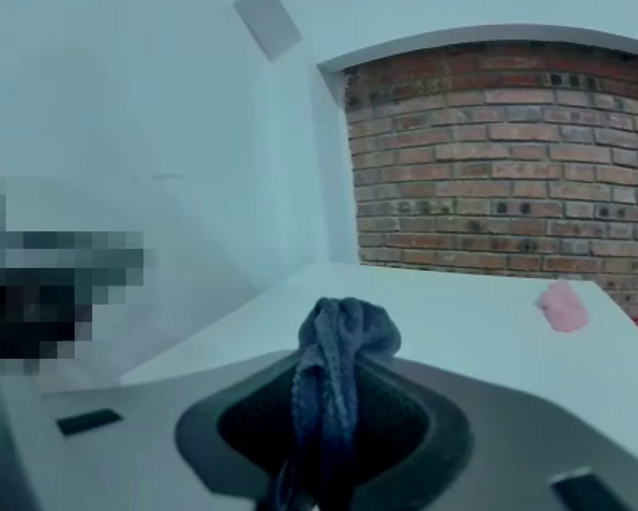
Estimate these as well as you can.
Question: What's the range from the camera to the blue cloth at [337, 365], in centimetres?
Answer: 9.3

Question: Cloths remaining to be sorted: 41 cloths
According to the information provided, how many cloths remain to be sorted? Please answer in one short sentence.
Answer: There are 41 cloths remaining to be sorted.

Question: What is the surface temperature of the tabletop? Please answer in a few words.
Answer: Cannot be determined from the photo.

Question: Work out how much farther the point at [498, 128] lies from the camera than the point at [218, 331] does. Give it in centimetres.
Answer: 9.4

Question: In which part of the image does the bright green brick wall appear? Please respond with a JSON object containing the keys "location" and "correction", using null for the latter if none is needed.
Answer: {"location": "upper right", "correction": "The brick wall is reddish-brown, not bright green."}

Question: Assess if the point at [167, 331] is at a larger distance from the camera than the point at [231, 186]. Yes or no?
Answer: no

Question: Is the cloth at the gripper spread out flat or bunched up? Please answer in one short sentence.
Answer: The cloth at the gripper is bunched up.

